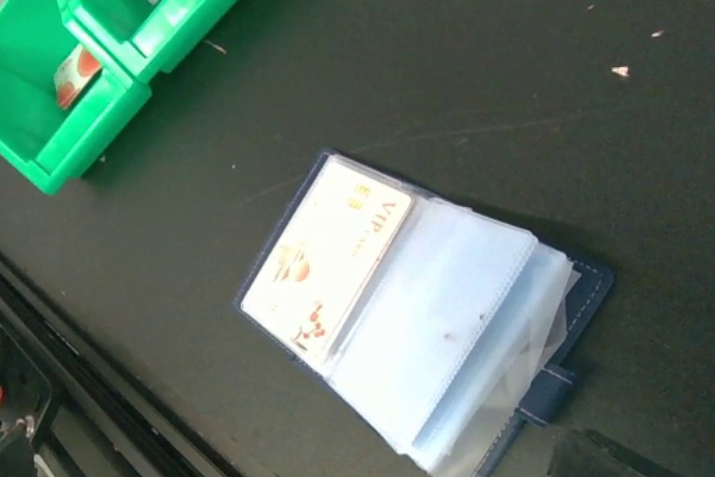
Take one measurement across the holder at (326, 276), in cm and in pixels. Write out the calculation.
Actual size ≈ 9.2 cm
Opposite edges: (359, 410), (482, 218)
Size in pixels = √((482 - 359)² + (410 - 218)²) = 228 px
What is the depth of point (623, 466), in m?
0.076
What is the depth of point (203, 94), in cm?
39.0
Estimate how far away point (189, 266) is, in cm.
34.7
